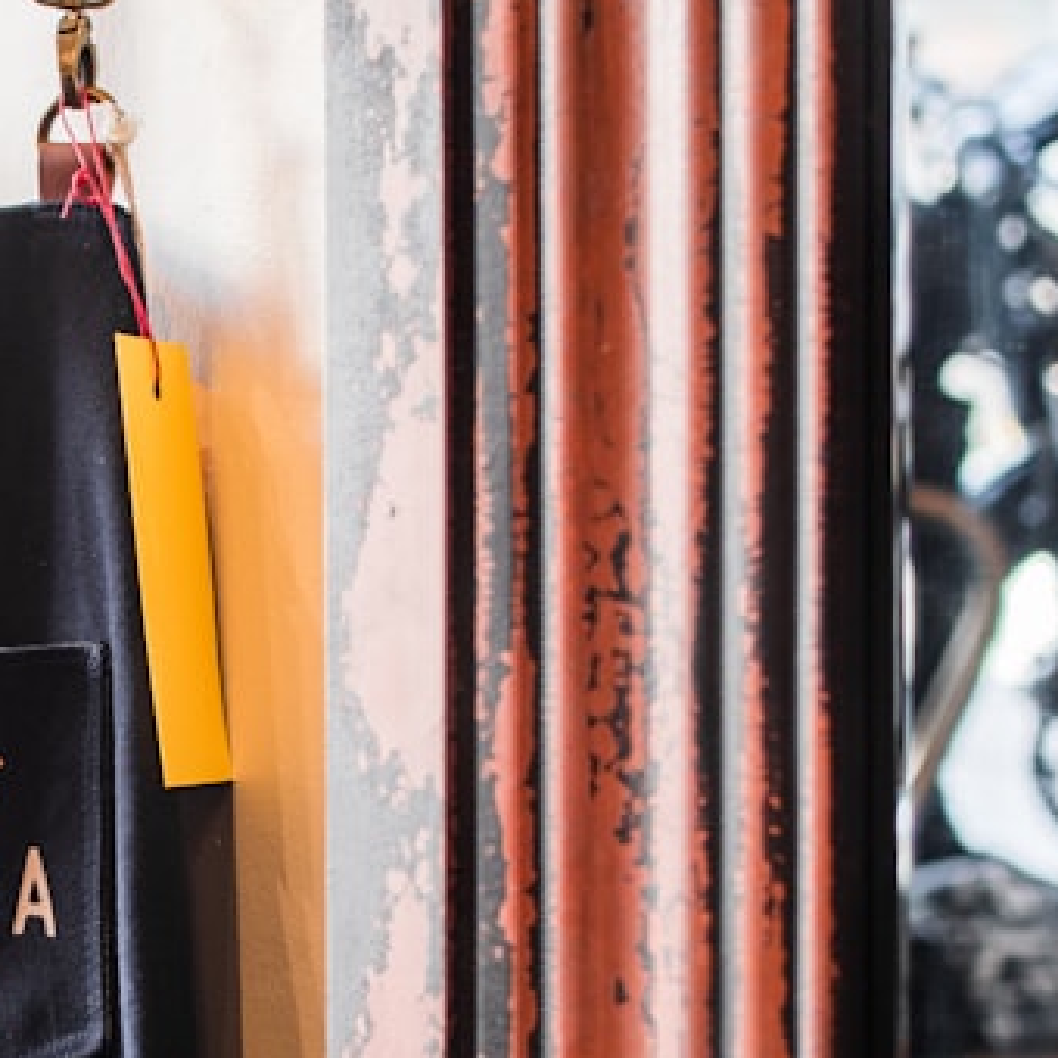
Input: So how far away from us is the yellow tag in background @ column 172, row 561 in this picture? Measure in meters. Answer in JSON.
Output: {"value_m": 1.3}
Input: What's the z-distance of point column 154, row 160 from the camera? Measure in meters. Answer in JSON.
Output: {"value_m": 1.4}
Input: Quick one: depth of point column 552, row 844? Measure in meters. Answer in JSON.
Output: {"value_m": 1.2}
Input: camera to point column 658, row 154 distance pls
Measure in meters. Answer in JSON.
Output: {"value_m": 1.2}
Input: What's the z-distance of point column 595, row 505 from the camera? Measure in meters. Answer in JSON.
Output: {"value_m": 1.2}
Input: How long would a straight line from point column 658, row 154 to the yellow tag in background @ column 172, row 561 be? Measure in meters. Answer in JSON.
Output: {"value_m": 0.2}
